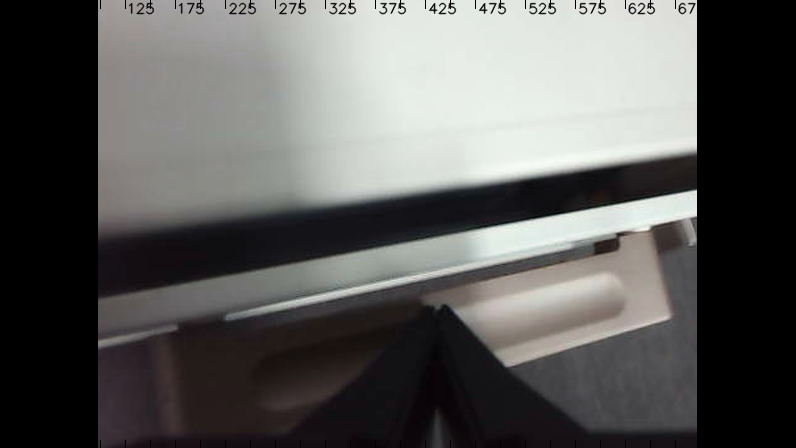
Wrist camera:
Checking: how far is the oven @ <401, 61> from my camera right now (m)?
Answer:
0.126 metres
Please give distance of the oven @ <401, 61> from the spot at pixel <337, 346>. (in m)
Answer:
0.071 metres
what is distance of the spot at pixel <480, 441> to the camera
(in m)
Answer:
0.077 metres
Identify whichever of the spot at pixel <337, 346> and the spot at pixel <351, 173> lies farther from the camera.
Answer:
the spot at pixel <337, 346>
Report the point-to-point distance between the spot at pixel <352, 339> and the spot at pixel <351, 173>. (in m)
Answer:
0.046 metres
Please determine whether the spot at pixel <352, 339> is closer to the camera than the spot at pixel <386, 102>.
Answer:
no
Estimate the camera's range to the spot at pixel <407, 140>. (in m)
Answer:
0.124 metres
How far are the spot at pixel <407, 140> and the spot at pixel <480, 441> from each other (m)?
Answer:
0.068 metres
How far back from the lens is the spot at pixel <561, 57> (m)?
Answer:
0.135 metres
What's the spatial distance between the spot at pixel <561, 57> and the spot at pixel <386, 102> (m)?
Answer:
0.046 metres
